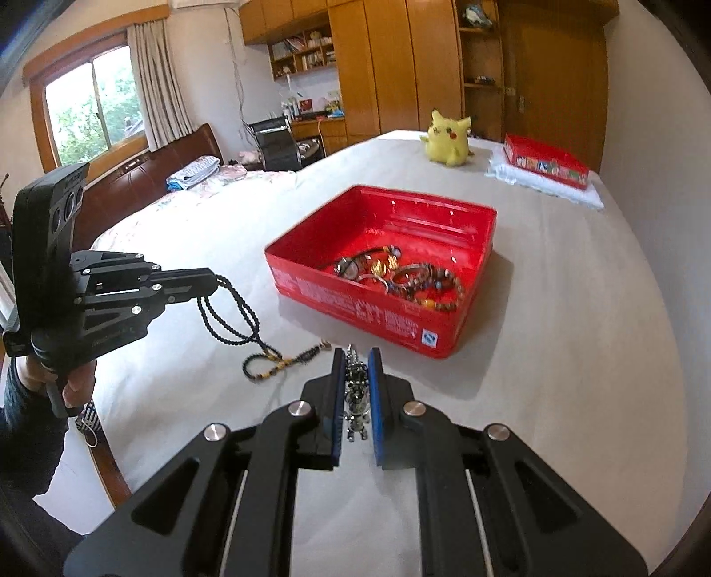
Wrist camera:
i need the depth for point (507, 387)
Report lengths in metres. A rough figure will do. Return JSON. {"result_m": 0.23}
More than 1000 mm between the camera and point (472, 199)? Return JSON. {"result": false}
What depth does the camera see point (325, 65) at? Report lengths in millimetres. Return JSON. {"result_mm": 2199}
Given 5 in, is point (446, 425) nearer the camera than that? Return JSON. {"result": true}
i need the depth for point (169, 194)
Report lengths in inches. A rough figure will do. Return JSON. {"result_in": 72}
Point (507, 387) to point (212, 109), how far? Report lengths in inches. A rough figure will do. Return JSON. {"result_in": 126}
